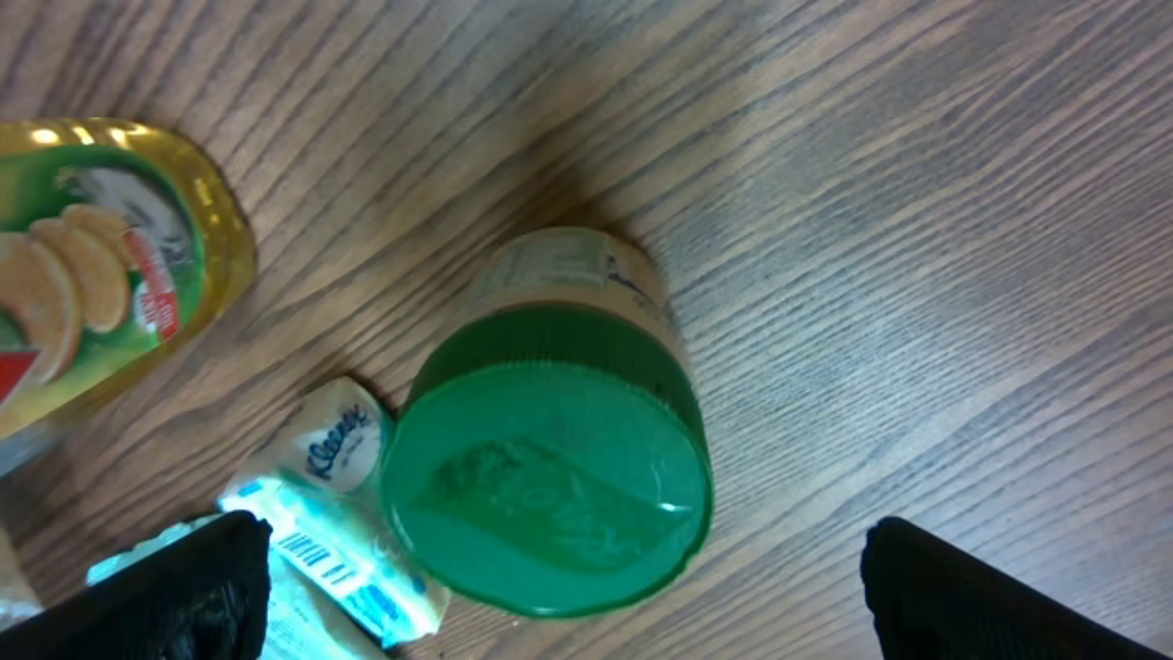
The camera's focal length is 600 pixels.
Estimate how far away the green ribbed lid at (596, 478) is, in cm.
11.5
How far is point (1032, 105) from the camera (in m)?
0.16
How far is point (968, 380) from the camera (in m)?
0.20
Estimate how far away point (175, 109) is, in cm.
16.7
